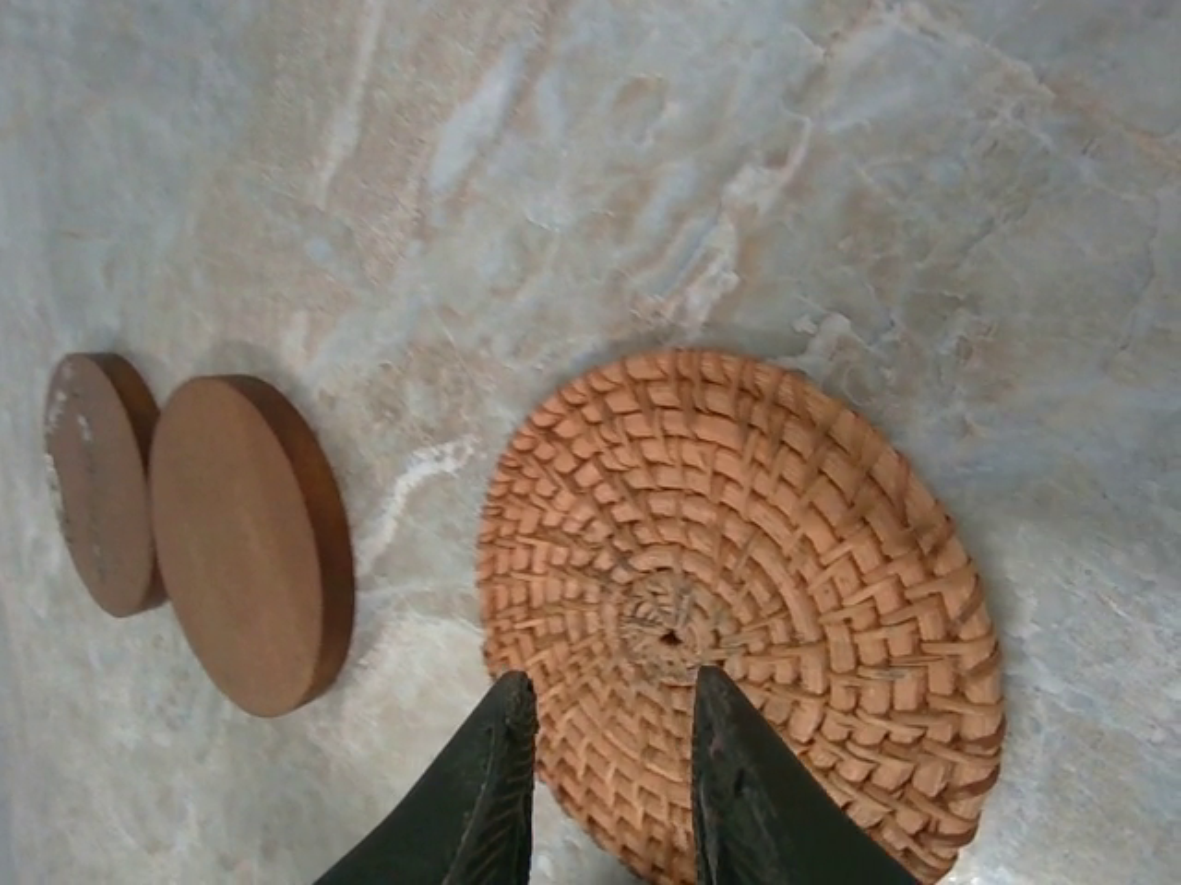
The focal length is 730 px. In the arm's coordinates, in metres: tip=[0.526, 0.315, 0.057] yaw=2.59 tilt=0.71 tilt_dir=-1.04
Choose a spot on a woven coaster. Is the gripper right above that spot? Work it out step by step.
Woven coaster: at (691, 511)
Going straight down, the gripper lands at: (748, 618)
Offset right in the image: about -0.012 m
Offset up in the image: about 0.017 m
Image right, in the arm's axes = (cos(yaw), sin(yaw)) = (cos(2.59), sin(2.59)) = (-0.852, 0.524)
Image up, in the arm's axes = (-sin(yaw), cos(yaw)) = (-0.524, -0.852)
Move = offset right * image right + offset up * image up = -0.012 * (-0.852, 0.524) + 0.017 * (-0.524, -0.852) = (0.001, -0.021) m
New position = tip + move = (0.526, 0.315) + (0.001, -0.021) = (0.527, 0.294) m
Length of the move = sqrt(0.001^2 + (-0.021)^2) = 0.021 m
Lined up (within 0.02 m)? 0.021 >= 0.02, so no
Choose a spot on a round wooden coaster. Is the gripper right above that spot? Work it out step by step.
Round wooden coaster: at (248, 511)
Going straight down, the gripper lands at: (748, 618)
Offset right in the image: about -0.160 m
Offset up in the image: about -0.002 m
Image right, in the arm's axes = (cos(yaw), sin(yaw)) = (cos(2.59), sin(2.59)) = (-0.852, 0.524)
Image up, in the arm's axes = (-sin(yaw), cos(yaw)) = (-0.524, -0.852)
Move = offset right * image right + offset up * image up = -0.160 * (-0.852, 0.524) + (-0.002) * (-0.524, -0.852) = (0.137, -0.082) m
New position = tip + move = (0.526, 0.315) + (0.137, -0.082) = (0.663, 0.233) m
Length of the move = sqrt(0.137^2 + (-0.082)^2) = 0.160 m
Lined up (within 0.02 m)? 0.160 >= 0.02, so no
